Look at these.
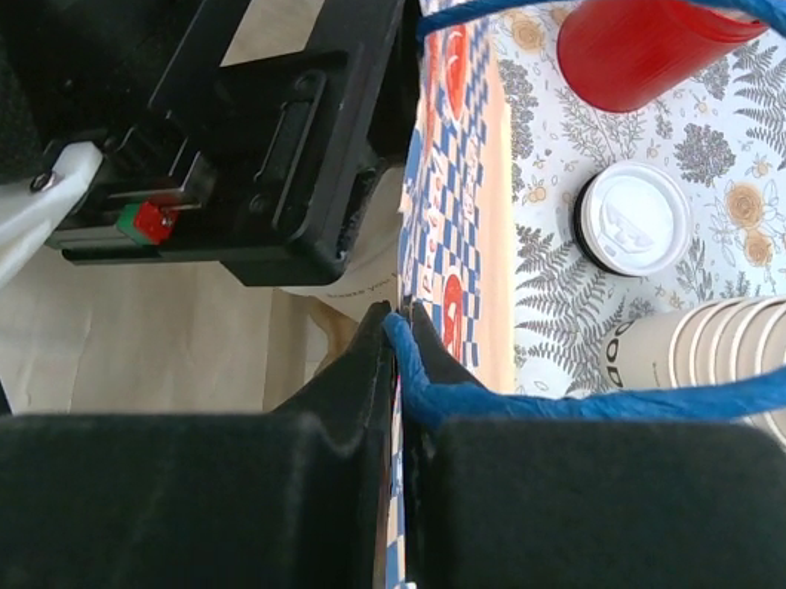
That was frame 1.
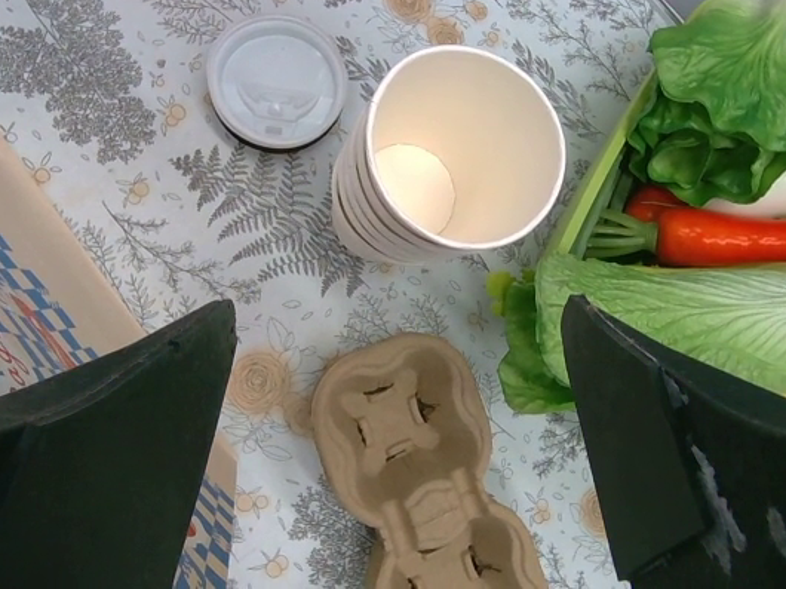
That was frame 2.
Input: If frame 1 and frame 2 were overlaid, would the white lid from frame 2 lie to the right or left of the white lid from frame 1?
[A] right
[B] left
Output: B
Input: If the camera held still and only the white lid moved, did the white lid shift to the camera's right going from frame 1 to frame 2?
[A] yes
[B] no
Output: B
